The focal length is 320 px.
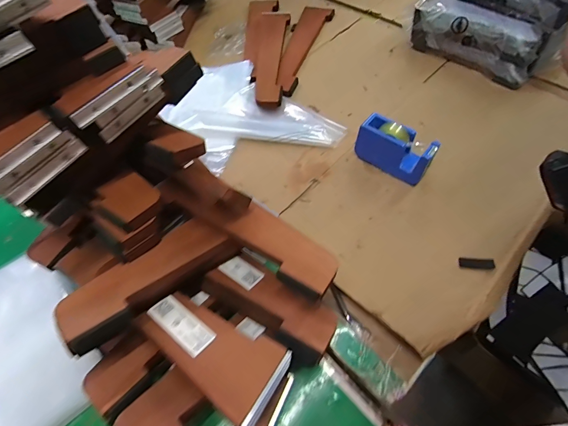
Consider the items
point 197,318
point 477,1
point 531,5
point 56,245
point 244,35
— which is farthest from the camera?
point 244,35

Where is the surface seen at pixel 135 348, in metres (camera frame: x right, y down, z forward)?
(-0.170, 0.155, 0.364)

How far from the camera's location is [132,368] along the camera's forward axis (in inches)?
13.64

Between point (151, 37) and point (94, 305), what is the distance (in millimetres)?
718

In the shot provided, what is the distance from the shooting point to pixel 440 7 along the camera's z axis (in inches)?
26.44

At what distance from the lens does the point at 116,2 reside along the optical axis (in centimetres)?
72.4

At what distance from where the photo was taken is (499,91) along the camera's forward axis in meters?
0.679

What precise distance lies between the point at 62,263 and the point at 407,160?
55.8 centimetres

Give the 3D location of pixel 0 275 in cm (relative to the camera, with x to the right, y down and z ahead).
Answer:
(-45.2, 9.9, 50.6)

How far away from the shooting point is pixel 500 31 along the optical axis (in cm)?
61.8

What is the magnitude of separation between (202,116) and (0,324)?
0.476 metres

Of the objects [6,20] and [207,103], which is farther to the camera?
[207,103]

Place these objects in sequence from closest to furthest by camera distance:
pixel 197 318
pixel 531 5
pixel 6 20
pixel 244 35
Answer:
pixel 6 20 < pixel 197 318 < pixel 531 5 < pixel 244 35

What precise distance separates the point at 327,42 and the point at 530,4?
40.8 centimetres

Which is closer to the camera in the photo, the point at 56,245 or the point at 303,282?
the point at 303,282

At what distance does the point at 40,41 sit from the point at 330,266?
360mm

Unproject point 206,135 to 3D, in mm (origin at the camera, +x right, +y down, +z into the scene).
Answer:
(-157, -158, 646)

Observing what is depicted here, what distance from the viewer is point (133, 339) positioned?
1.220 feet

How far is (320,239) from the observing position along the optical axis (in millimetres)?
516

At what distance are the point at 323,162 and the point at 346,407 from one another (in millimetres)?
398

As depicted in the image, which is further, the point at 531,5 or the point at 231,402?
the point at 531,5

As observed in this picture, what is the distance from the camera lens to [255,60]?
72.9 centimetres

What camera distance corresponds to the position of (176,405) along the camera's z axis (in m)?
0.325
